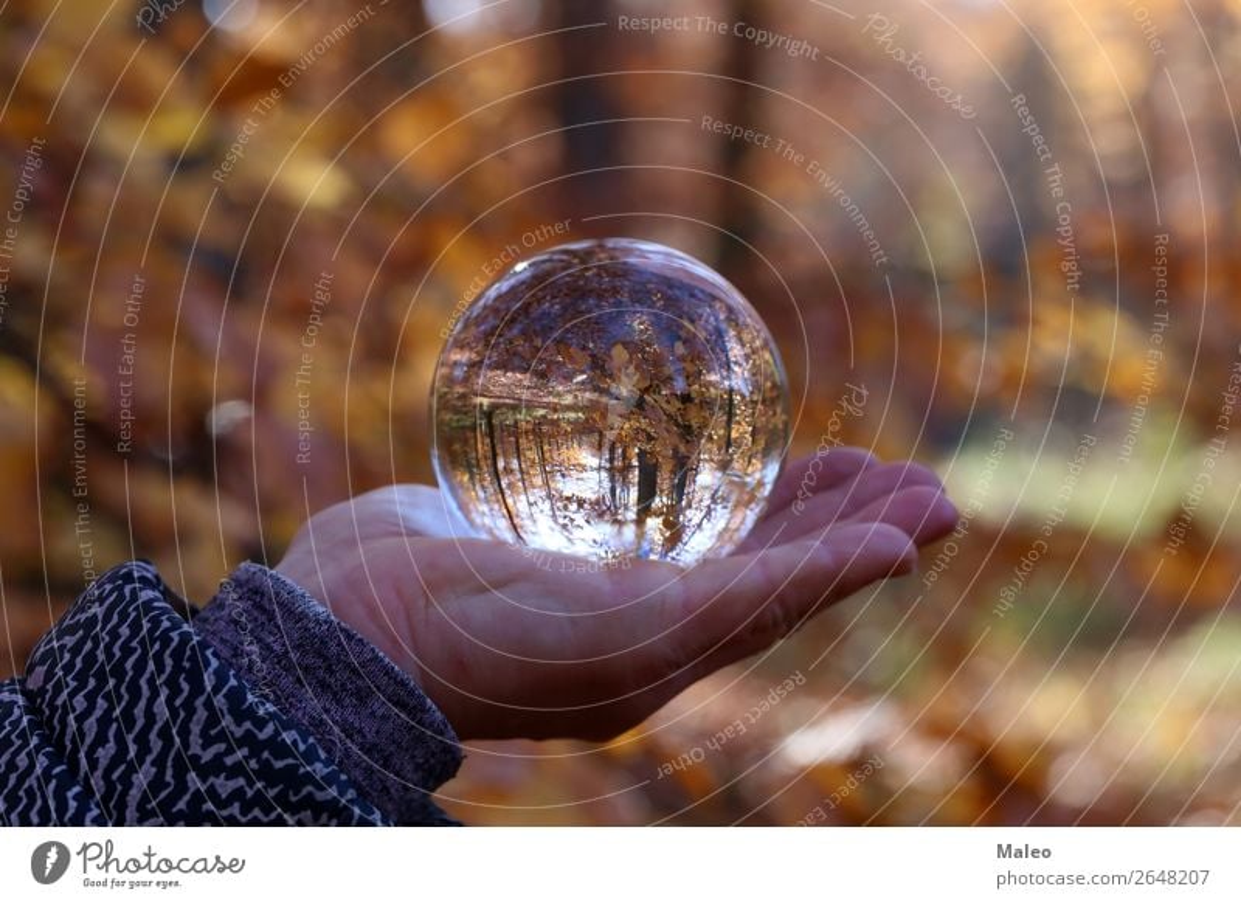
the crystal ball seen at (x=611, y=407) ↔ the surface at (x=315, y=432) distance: 0.216 m
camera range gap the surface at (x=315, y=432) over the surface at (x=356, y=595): 0.157 m
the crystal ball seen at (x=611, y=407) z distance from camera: 0.483 m
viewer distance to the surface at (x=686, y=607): 0.483 m
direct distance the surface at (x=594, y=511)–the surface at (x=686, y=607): 0.033 m
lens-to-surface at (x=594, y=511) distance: 0.488 m
